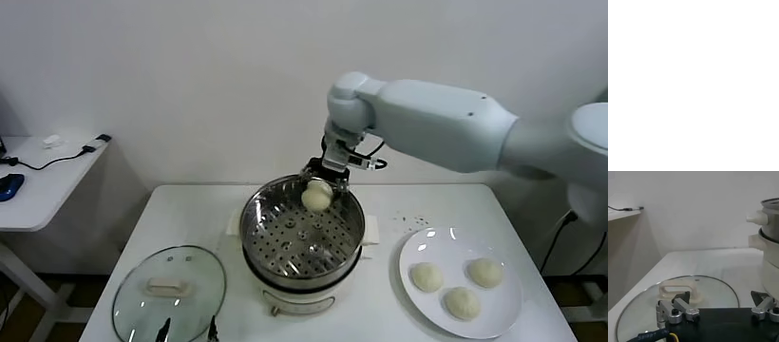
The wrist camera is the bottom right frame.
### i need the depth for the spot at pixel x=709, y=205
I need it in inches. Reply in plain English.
The distance from the camera to the spot at pixel x=709, y=205 is 26 in.

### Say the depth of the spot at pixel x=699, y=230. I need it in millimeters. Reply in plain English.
The estimated depth of the spot at pixel x=699, y=230 from the camera is 709 mm.

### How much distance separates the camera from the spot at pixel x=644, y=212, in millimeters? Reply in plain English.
From the lens, the spot at pixel x=644, y=212 is about 741 mm away.

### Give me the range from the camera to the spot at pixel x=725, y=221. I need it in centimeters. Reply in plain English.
From where the picture was taken, the spot at pixel x=725, y=221 is about 66 cm away.

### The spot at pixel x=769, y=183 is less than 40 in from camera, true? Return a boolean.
True

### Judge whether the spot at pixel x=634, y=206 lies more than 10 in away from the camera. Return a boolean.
True

